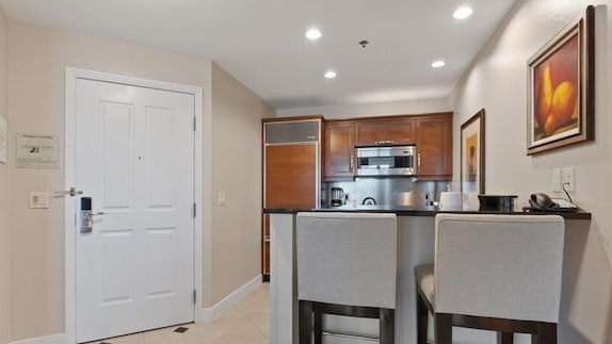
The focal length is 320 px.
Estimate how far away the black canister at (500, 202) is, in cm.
162.2
